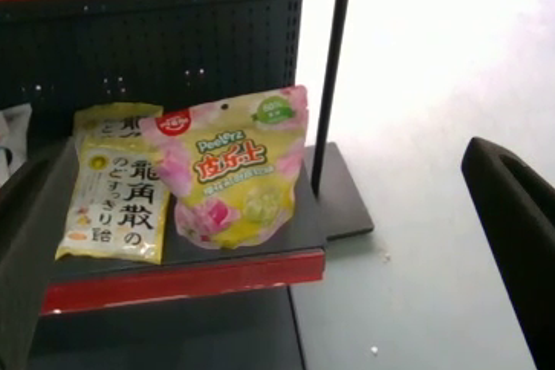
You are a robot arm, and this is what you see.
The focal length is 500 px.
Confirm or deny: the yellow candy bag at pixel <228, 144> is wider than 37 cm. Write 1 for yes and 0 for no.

0

